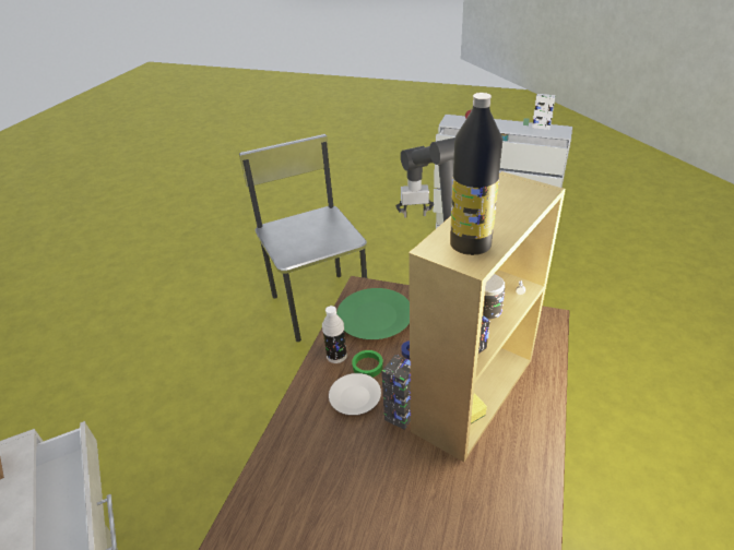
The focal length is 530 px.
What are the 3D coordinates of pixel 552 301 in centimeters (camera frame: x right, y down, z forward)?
(99.6, 14.4, 278.0)

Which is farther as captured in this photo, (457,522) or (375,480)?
(375,480)

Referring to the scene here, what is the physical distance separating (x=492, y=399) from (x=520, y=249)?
17.51 inches

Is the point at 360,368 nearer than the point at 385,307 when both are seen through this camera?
Yes

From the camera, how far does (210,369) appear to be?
2.554 metres

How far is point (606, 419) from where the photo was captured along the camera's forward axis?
2.177m

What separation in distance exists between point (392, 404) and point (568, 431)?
109.3cm

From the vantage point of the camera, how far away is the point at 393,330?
1764mm

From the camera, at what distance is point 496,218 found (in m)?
1.169

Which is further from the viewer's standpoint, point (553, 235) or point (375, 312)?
point (375, 312)

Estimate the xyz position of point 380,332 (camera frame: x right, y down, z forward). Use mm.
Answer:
(47, 192, 1767)

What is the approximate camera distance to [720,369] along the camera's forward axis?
7.690 ft

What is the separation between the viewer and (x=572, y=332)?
2.592 m

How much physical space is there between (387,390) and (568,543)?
98.3 centimetres

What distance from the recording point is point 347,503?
4.300ft

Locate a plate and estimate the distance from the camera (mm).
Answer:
[354, 394], 1572 mm

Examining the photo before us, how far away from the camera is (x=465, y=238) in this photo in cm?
104.6

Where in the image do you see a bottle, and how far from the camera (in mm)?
(334, 336), 1609 mm

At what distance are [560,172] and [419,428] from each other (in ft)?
5.607
